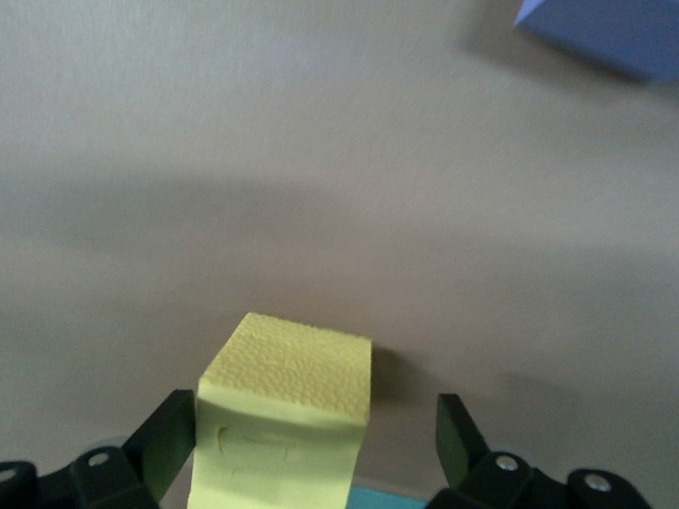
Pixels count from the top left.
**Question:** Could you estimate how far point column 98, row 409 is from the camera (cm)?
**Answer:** 21.3 cm

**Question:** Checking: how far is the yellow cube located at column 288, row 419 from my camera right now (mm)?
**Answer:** 137 mm

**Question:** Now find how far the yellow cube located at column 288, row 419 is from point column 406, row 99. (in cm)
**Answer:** 12.9 cm

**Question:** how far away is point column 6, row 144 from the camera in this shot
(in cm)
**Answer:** 18.0 cm

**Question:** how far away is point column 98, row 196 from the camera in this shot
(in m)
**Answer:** 0.184 m

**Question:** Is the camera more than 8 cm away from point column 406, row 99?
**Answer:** yes

